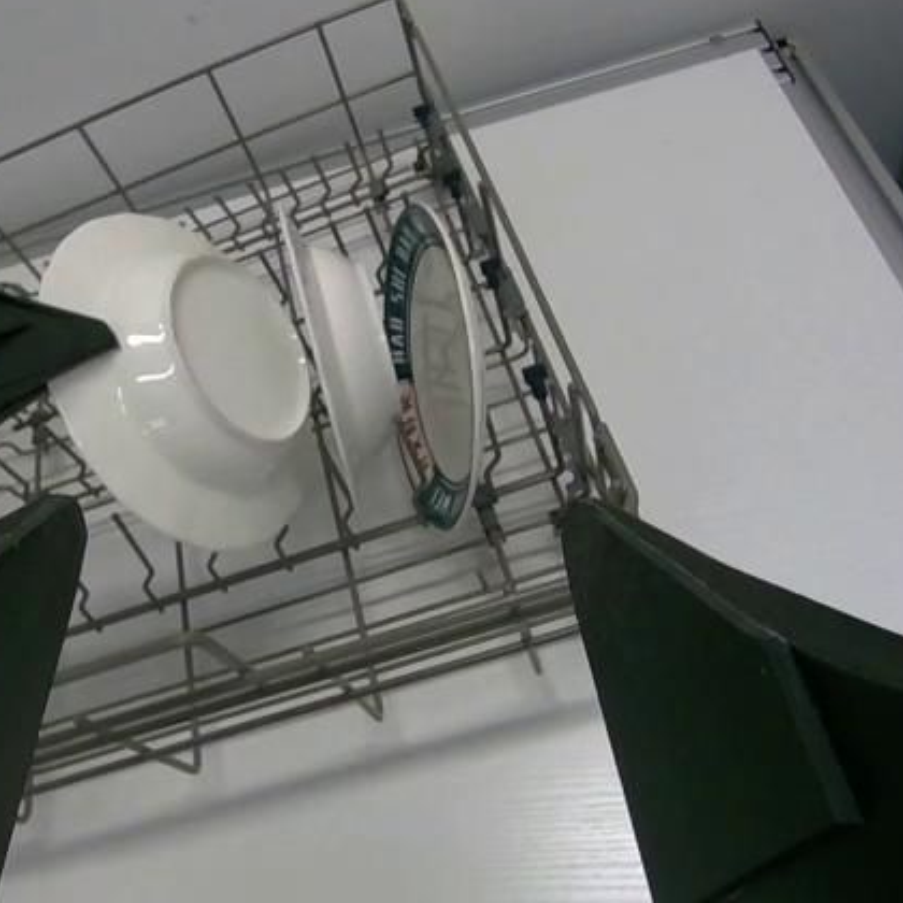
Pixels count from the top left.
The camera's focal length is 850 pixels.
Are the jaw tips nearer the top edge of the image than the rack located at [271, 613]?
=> yes
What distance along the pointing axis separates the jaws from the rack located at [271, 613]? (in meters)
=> 0.164 meters
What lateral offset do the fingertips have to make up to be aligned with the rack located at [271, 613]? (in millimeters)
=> left: 32 millimeters
